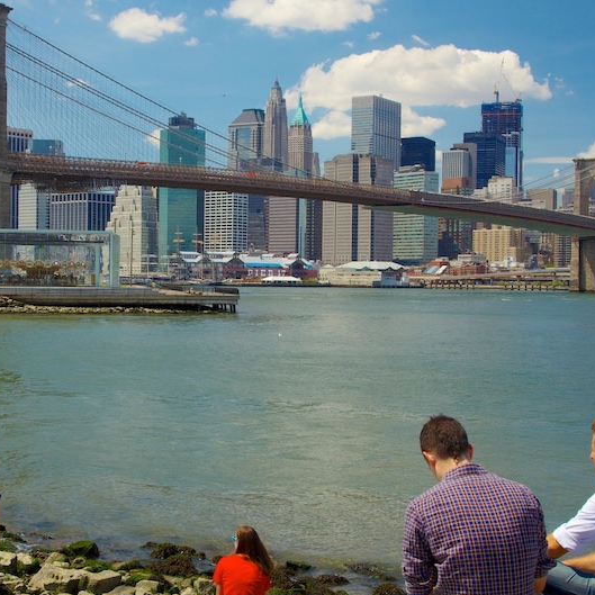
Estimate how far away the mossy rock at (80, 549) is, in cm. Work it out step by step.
Edges: (61, 549), (99, 552)
Real size: about 30.6 cm
Size in pixels = sqrt((99 - 61)^2 + (552 - 549)^2) = 38 px
Focal length: about 980 px
Distance = focal length * real size / size in pixels = 980 * 30.6 / 38 = 789.2 cm
